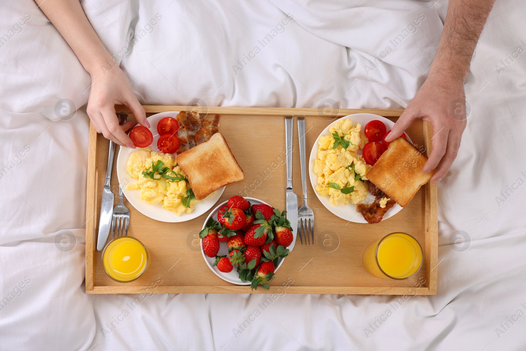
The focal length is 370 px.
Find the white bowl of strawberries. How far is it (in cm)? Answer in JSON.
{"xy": [246, 241], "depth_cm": 53.3}
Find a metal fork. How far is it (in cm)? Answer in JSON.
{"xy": [304, 209], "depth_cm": 60.0}
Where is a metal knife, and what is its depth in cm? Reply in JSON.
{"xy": [108, 193], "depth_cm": 58.8}
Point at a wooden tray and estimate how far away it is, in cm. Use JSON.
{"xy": [267, 187], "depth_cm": 60.9}
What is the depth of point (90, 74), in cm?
60.8
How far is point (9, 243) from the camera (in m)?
0.555
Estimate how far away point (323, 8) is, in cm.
63.2
